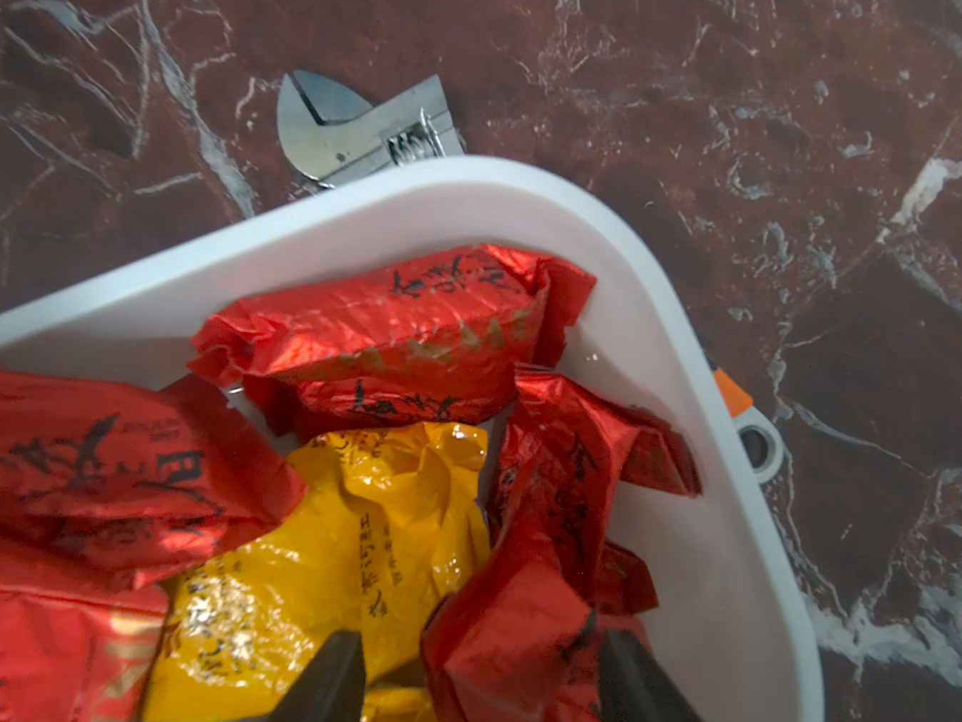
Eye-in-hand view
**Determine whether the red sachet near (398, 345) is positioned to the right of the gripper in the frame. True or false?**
False.

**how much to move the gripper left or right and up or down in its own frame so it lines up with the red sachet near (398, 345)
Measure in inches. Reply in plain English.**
To center the red sachet near (398, 345) on the tool axis, the gripper moves 0.8 inches to the left and 1.8 inches up.

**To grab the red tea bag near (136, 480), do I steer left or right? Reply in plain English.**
With the gripper as reference, the red tea bag near (136, 480) sits to the left.

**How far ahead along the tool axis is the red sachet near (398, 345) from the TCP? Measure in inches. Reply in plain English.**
The forward offset of the red sachet near (398, 345) from the gripper's fingertips along the tool axis is 1.6 inches.

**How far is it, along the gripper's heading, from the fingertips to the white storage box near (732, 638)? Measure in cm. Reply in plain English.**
In the gripper's forward direction, the gap from the tips to the white storage box near (732, 638) measures 1.7 centimetres.

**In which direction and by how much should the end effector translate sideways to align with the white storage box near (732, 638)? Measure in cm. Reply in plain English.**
The lateral offset of the white storage box near (732, 638) from the gripper fingertips is 6.1 centimetres to the right.

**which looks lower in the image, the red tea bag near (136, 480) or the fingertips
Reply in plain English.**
The fingertips are lower in the image.

